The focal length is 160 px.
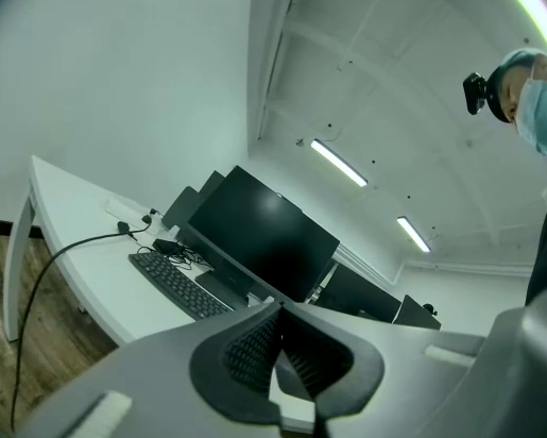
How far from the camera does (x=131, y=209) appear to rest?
1.845 ft

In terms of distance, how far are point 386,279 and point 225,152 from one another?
4810 mm

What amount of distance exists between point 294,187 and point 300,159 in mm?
805

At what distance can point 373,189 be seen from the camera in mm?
3185

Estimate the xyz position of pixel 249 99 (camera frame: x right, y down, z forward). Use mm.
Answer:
(-414, -1975, 2296)

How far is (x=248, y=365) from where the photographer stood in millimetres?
65

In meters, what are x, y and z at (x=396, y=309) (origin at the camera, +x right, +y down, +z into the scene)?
(0.931, 0.688, 0.925)

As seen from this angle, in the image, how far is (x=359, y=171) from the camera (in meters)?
3.097

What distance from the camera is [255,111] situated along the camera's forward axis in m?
2.771

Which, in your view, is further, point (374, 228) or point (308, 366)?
point (374, 228)

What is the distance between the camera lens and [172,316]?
26.1 centimetres

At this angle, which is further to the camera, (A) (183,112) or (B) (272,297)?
(A) (183,112)

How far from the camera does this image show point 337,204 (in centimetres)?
380.0

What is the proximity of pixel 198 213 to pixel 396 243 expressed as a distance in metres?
5.138

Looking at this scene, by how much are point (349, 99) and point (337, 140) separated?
2.888 feet

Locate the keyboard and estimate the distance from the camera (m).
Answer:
[180,285], 0.359 m

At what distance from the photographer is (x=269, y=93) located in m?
2.674

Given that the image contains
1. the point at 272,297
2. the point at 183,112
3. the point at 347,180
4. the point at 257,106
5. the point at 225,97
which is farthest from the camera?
the point at 347,180
